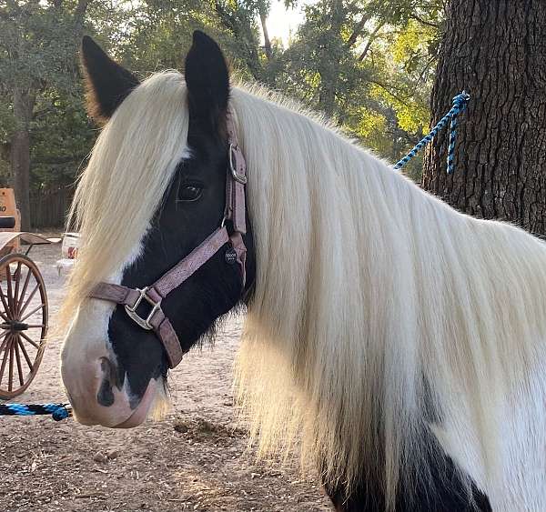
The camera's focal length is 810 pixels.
Estimate how far from the lens the halter buckle at (150,314) is.
Approximately 1.25 m
how wide is the halter buckle at (150,314), more than 0.11 m? Yes or no?
No
